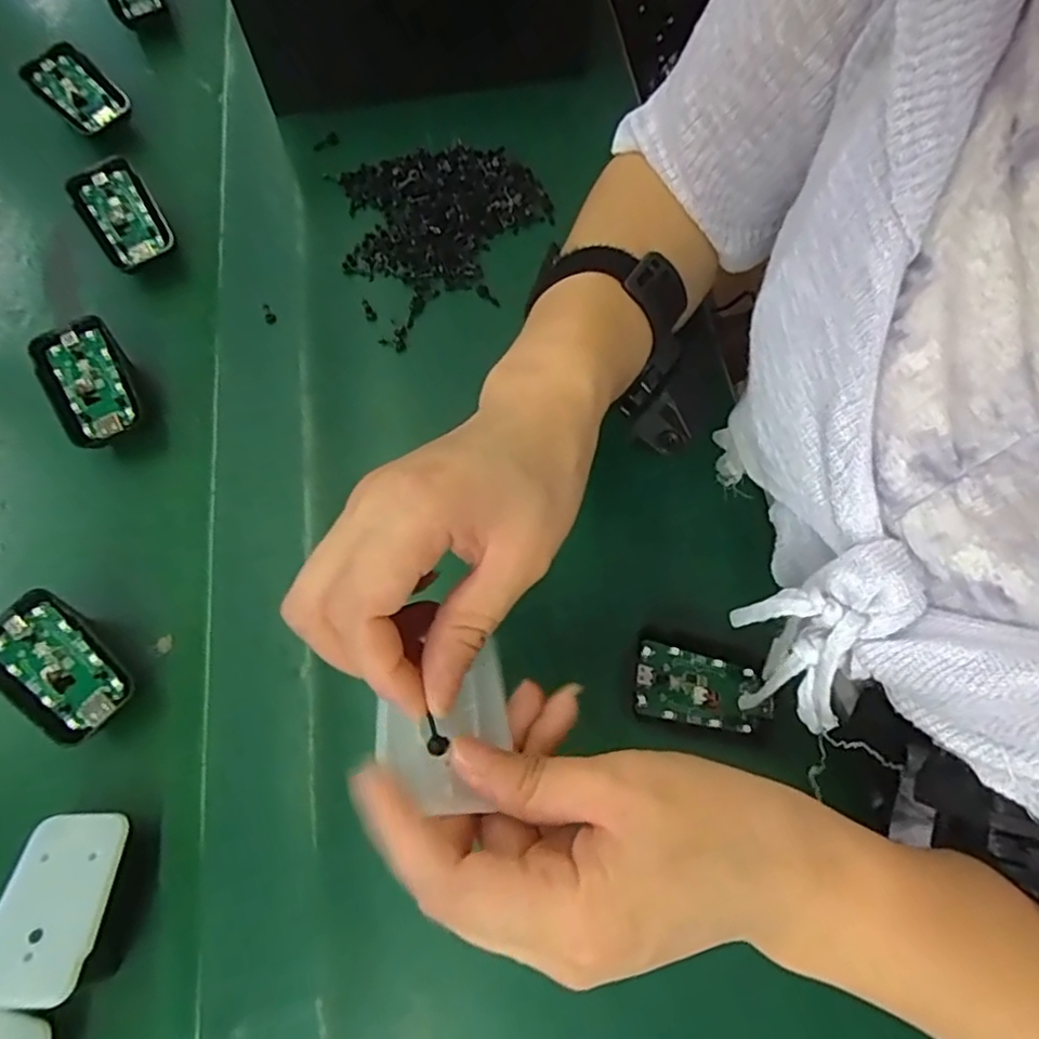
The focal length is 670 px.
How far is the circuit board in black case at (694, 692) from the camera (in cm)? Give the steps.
Opposite edges: (634, 675), (773, 702)
Actual size ≈ 6.4 cm
Size in pixels = √((773 − 634)² + (702 − 675)²) = 142 px
Distance = focal length × actual size / size in pixels = 670 × 6.4 / 142 = 30.2 cm
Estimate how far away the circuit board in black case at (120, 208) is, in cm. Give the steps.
Opposite edges: (91, 168), (152, 262)
Actual size ≈ 7.2 cm
Size in pixels = √((152 − 91)² + (262 − 168)²) = 112 px
Distance = focal length × actual size / size in pixels = 670 × 7.2 / 112 = 43.1 cm
